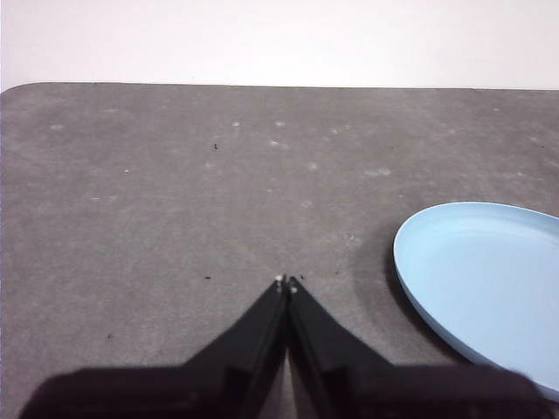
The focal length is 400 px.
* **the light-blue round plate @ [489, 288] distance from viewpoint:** 303 millimetres
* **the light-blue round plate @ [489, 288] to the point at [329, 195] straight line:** 175 millimetres
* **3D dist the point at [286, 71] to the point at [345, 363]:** 726 millimetres
